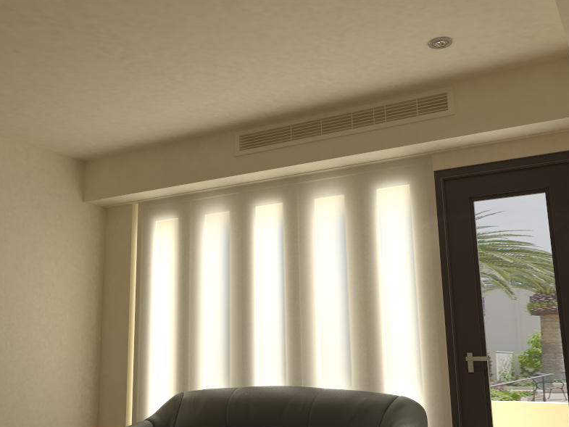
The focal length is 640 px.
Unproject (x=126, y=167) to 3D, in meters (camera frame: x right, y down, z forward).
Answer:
(-1.46, -0.43, 5.93)

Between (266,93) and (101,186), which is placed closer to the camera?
(266,93)

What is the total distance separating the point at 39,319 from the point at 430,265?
333cm

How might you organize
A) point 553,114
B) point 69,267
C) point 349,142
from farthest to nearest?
point 69,267, point 349,142, point 553,114

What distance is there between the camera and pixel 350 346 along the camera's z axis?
15.9 feet

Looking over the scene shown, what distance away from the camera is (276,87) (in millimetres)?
4518

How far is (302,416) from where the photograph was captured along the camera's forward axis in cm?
449

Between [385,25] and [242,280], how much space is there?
8.49ft

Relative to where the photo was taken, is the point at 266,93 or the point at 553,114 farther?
the point at 266,93

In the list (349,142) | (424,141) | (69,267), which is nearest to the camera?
(424,141)

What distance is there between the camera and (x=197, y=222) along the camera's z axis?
577 centimetres

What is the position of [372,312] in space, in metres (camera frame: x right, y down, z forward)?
(0.66, 0.74, 4.81)

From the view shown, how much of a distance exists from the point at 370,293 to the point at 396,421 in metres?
0.99

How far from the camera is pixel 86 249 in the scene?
611cm

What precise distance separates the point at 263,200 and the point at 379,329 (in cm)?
148

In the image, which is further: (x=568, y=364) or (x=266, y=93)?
(x=266, y=93)

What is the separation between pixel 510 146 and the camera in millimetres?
4505

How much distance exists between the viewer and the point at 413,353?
4.60 metres

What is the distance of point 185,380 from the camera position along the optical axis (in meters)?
5.55

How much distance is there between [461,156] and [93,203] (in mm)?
3491

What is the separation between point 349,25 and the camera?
12.0ft

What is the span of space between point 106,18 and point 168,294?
114 inches

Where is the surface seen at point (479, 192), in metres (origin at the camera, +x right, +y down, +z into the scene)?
(1.40, -0.15, 4.60)
